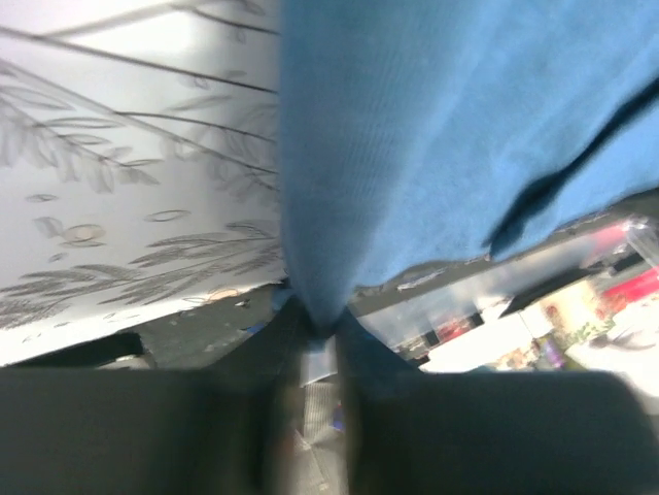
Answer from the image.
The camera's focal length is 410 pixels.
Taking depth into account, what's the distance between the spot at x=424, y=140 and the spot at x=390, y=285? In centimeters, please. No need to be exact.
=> 16 centimeters
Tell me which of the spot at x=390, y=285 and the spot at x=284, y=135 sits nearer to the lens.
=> The spot at x=284, y=135
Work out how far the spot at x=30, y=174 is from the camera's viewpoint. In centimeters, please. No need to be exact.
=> 6 centimeters
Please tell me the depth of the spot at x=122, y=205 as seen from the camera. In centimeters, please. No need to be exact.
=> 8 centimeters
